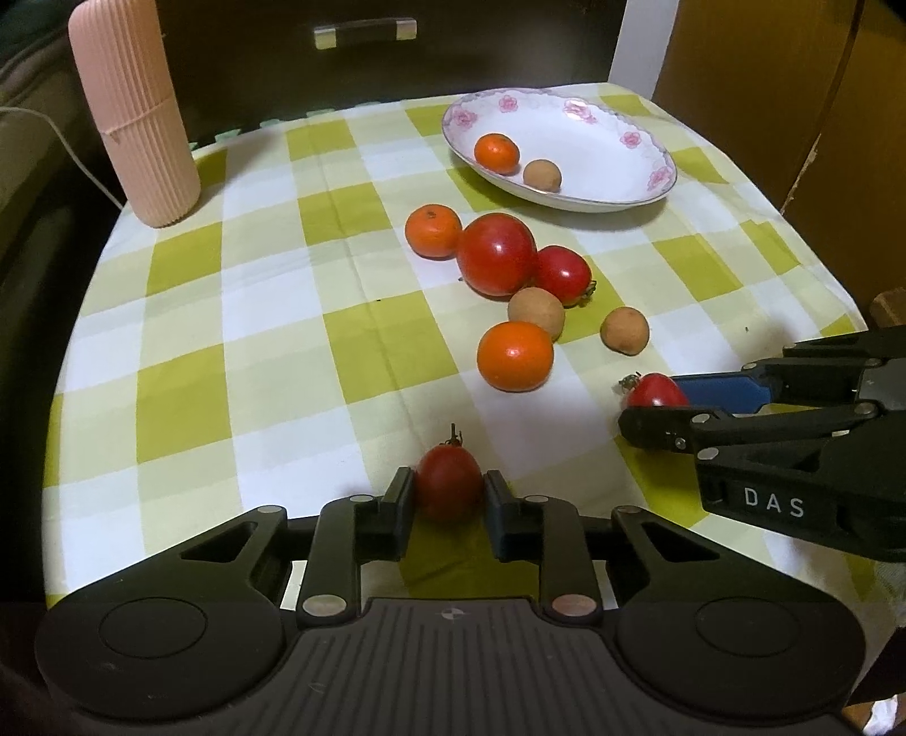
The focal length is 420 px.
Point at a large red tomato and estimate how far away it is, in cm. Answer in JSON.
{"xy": [495, 254], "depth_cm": 20.1}
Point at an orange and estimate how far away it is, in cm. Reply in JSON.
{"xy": [514, 351], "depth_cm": 17.9}
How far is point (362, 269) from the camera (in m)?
0.230
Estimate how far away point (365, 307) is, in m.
0.217
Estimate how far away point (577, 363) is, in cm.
20.9
